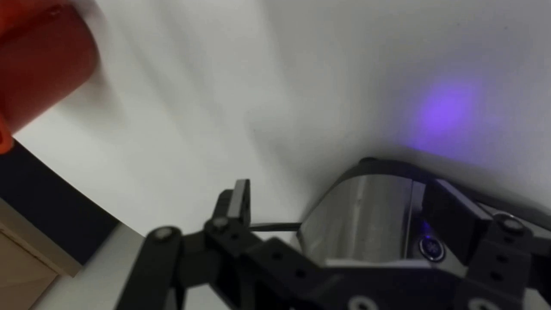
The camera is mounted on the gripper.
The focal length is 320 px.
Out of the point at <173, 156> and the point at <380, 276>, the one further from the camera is the point at <173, 156>.
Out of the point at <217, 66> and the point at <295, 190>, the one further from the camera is the point at <295, 190>.
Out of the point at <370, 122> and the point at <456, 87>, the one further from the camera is the point at <370, 122>.
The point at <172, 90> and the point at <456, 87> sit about 6.8 in from each other.
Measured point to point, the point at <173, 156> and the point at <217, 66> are 4.4 in apart.
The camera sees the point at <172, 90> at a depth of 8.7 in.
